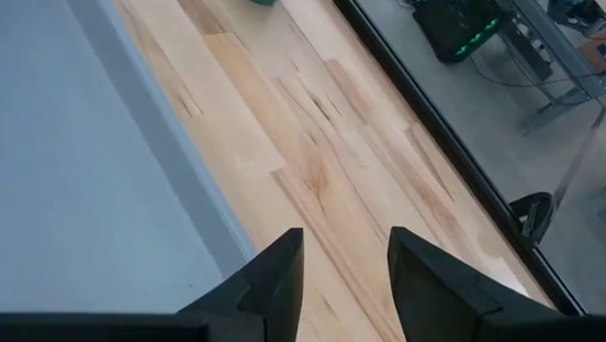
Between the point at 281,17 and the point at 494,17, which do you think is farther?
the point at 494,17

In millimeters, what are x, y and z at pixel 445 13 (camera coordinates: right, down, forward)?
(1317, -1451, 3282)

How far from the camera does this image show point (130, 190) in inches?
9.82

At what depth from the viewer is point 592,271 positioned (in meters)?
2.435

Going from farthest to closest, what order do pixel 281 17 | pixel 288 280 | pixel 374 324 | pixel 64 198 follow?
pixel 281 17
pixel 374 324
pixel 64 198
pixel 288 280

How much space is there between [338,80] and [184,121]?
20.9 centimetres

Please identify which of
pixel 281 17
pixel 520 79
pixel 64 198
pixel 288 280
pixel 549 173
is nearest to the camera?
pixel 288 280

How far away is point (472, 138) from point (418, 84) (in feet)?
7.989

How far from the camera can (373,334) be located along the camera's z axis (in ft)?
0.945

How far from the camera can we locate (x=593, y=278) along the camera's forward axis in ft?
7.830

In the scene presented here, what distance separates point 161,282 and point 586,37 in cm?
371.8

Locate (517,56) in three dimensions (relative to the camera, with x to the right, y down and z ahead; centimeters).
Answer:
(209.1, -111.1, 341.5)

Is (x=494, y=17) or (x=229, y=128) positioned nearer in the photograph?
(x=229, y=128)

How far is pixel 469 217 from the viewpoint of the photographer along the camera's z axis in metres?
0.432

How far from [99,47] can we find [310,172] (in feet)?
0.668

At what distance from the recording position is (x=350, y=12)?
1.694ft

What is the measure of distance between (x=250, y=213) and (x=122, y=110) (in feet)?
0.412

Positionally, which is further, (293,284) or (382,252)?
(382,252)

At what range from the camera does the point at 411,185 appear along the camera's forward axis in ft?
1.338

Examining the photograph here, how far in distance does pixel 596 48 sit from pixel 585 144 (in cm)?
98.4

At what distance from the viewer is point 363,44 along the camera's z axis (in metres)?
0.509

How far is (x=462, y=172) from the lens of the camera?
460mm

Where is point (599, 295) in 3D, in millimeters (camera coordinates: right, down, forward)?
(2034, 849, 2330)
